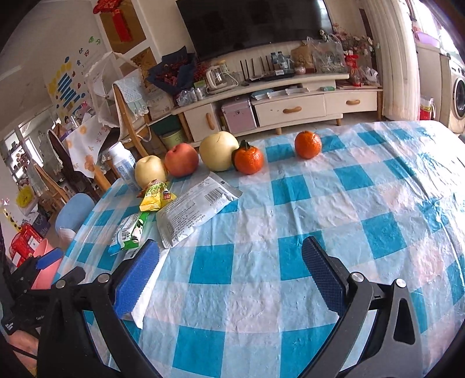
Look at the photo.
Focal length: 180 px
Would the white wipes packet at <194, 208> have to move rightward in the image to sit directly above or below the bottle at <123, 159>?
Answer: no
Would the left-right distance between the white wipes packet at <194, 208> and the bottle at <123, 159> start shrinking if the white wipes packet at <194, 208> rolled toward the left of the picture?
Answer: yes
